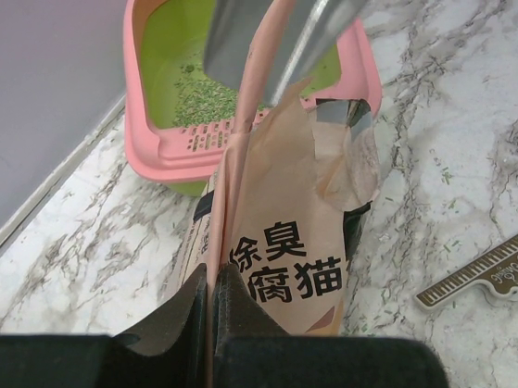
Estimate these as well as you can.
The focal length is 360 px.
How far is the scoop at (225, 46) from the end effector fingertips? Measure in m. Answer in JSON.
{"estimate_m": 0.137}
